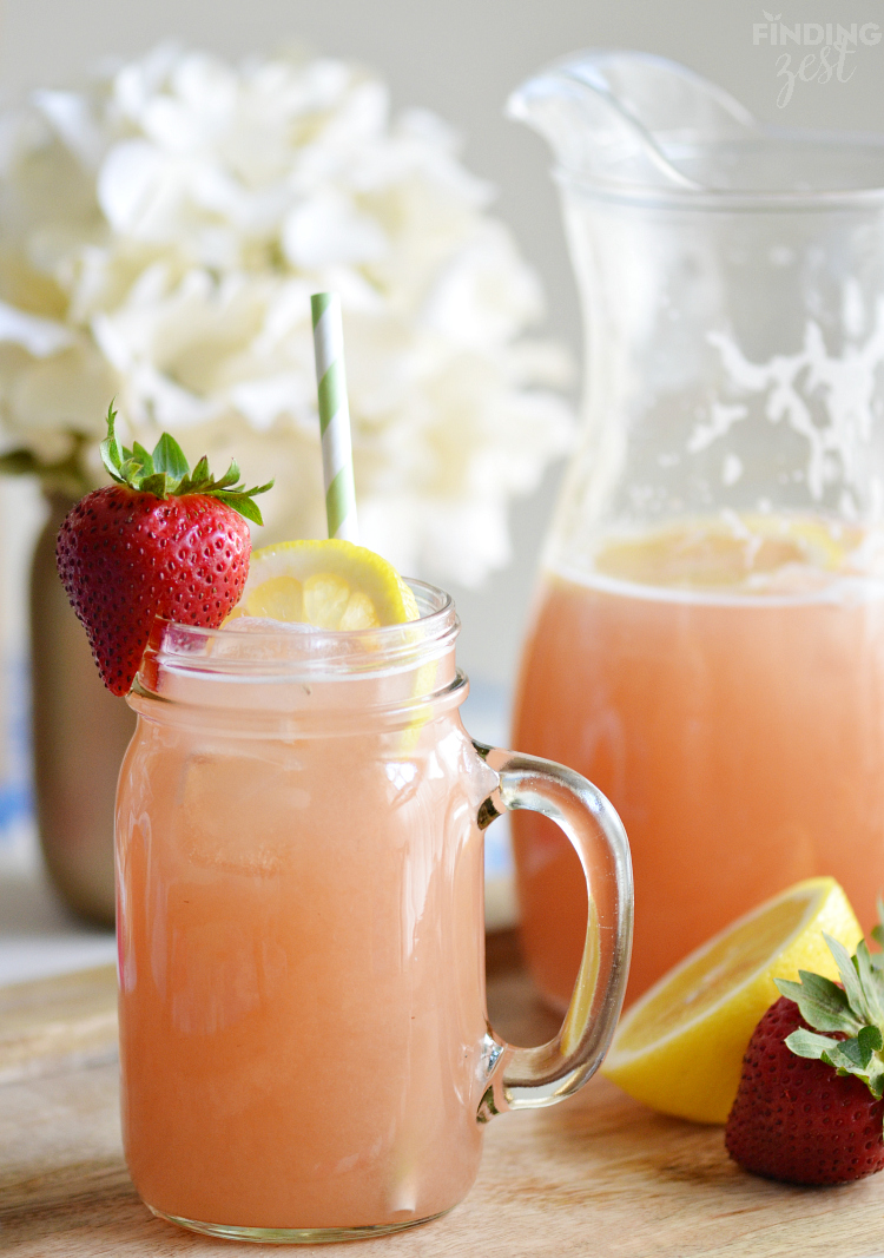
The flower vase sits 28.8 inches from the camera.
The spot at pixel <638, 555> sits 24.5 inches from the camera.
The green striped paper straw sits 20.3 inches from the camera.
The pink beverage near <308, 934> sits 19.2 inches from the camera.
